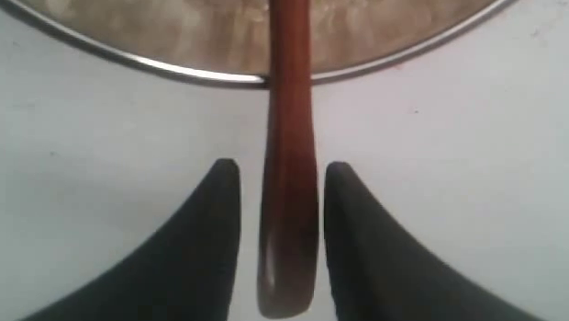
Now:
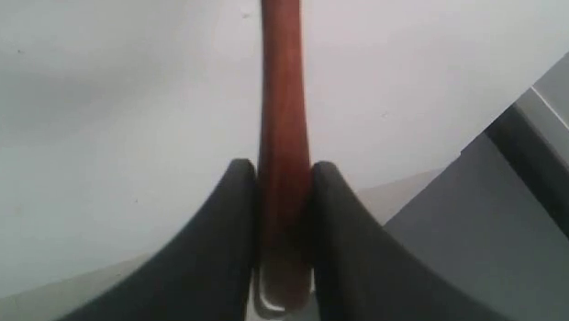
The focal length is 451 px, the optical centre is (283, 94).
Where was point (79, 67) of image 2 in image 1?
[111, 176]
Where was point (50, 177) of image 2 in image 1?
[51, 294]
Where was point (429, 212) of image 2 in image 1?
out of view
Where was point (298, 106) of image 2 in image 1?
moved
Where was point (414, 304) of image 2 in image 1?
on the gripper
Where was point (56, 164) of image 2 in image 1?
[61, 280]
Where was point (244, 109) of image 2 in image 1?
hidden
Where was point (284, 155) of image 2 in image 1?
moved
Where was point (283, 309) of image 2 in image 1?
moved
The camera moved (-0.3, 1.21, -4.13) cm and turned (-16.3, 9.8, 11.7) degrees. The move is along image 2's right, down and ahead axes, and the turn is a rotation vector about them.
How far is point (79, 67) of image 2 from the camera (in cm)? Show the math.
Match in image 1: (111, 176)
Lens distortion: small
Corrected for the turn = (111, 176) rotated by (16.3, -9.8, -11.7) degrees = (30, 92)
Parallax in x = 30 - 79 = -49 px
Pixels from centre = 30 - 283 = -253 px
Depth = (focal length * move right - pixels from centre * move ahead) / parallax = (451 * (-0.3) - (-253) * (-4.13)) / (-49) = (-135.3 - 1044.89) / (-49) = -1180.19 / (-49) = 24.1 cm
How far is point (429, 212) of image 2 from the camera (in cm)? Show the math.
Match in image 1: out of view, so can't triangulate
Depth by eye ~ 90.8 cm
